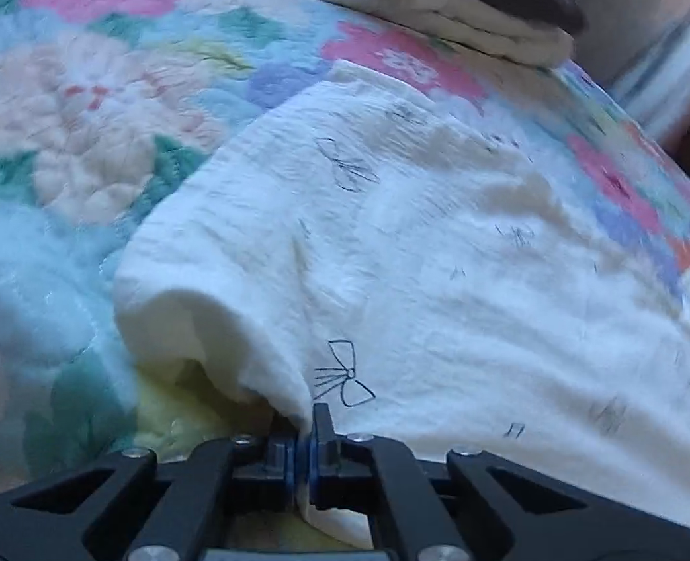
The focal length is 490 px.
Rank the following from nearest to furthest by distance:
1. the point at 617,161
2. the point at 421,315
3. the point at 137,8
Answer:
the point at 421,315
the point at 137,8
the point at 617,161

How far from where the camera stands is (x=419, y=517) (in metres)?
0.070

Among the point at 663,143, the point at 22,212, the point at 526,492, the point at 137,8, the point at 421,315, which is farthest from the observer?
the point at 663,143

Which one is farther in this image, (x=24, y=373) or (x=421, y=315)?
(x=421, y=315)

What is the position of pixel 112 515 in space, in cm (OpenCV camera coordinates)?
(-3.7, 3.7, 6.6)

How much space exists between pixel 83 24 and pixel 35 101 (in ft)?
0.381

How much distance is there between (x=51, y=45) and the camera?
0.841 feet

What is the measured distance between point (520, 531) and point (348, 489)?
41 mm

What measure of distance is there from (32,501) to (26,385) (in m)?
0.075

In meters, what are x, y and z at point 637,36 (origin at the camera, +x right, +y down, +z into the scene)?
(0.998, -0.821, 1.296)

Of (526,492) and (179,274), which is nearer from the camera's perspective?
(526,492)

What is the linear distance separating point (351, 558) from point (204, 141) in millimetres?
228

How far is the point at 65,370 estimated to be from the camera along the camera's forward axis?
13.1 centimetres

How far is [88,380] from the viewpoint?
0.133m

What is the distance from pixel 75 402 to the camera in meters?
0.130

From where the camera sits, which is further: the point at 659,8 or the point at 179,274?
the point at 659,8

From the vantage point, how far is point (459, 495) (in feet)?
0.281

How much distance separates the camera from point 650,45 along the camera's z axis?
1.267 m

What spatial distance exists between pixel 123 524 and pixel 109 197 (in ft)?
0.525

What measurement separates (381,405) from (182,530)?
126 mm

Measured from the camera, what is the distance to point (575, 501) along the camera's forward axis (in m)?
0.074

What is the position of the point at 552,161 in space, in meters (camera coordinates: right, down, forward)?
(0.211, -0.121, 0.460)

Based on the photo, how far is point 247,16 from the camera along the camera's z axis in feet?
1.270
